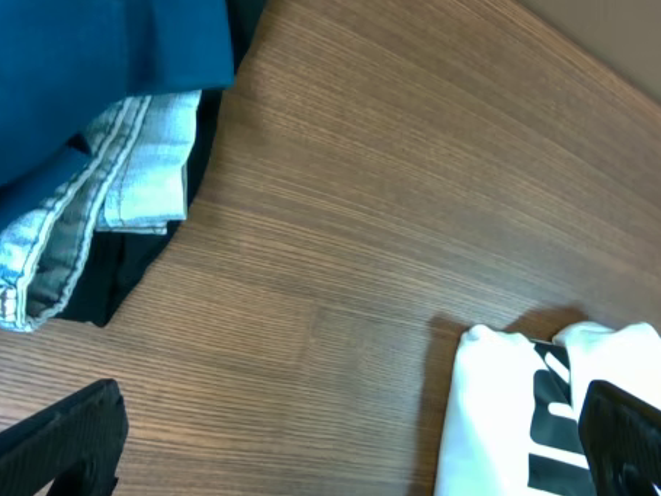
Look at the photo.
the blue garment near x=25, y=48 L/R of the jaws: left
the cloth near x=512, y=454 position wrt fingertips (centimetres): 10.4 to the right, then 19.5 down, then 14.7 forward
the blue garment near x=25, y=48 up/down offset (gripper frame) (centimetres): 6.1 up
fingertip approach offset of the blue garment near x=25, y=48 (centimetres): 8.3
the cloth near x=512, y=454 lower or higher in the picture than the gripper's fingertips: lower
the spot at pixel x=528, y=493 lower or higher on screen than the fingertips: lower
